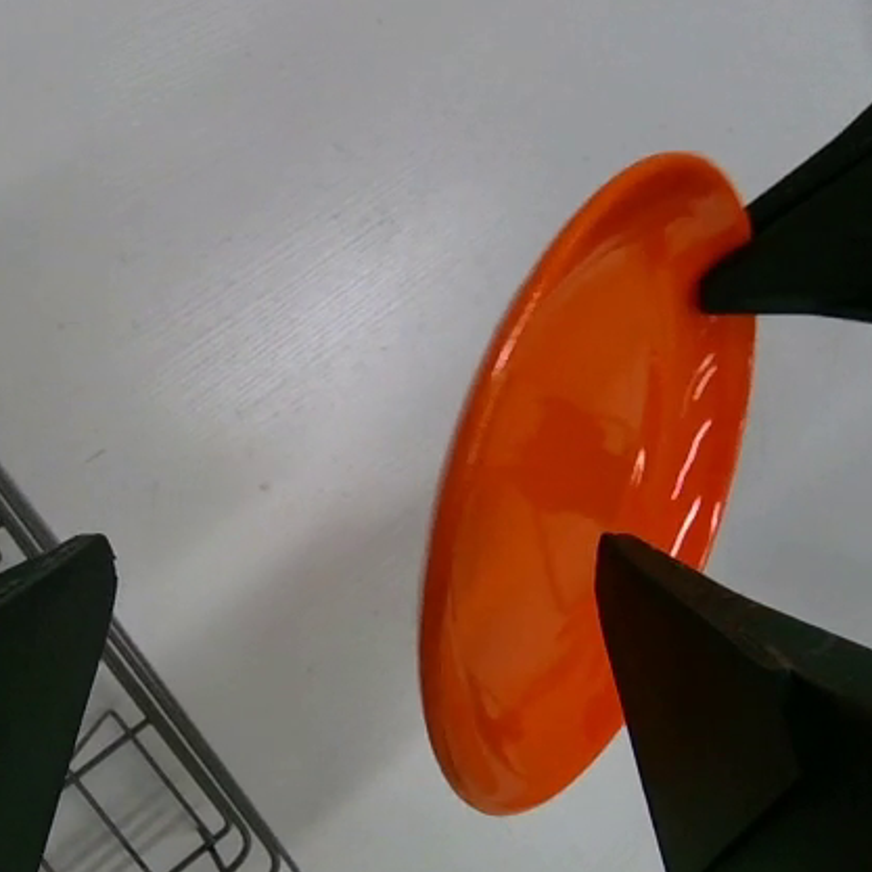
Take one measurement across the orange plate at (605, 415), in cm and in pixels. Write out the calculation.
Actual size ≈ 14.1 cm
Opposite edges: (477, 808), (694, 158)
Size in pixels = √((694 − 477)² + (808 − 158)²) = 685 px
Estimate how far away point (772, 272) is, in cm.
20.1
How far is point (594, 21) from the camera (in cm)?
47.7
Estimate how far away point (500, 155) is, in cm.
45.5
